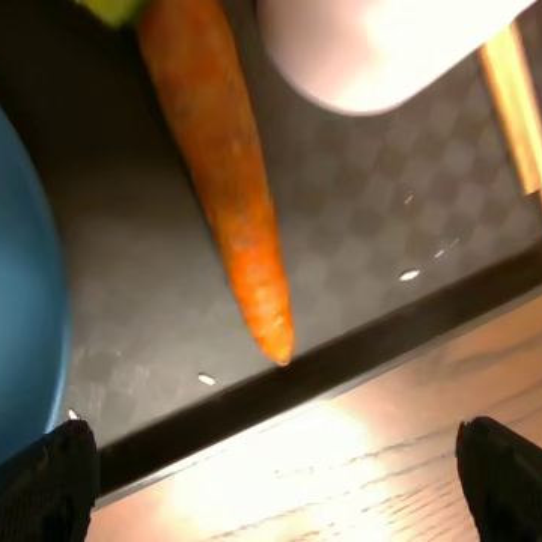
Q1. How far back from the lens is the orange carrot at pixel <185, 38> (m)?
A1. 0.144 meters.

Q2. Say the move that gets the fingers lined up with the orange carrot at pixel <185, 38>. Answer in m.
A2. 0.026 meters left / 0.071 meters up.

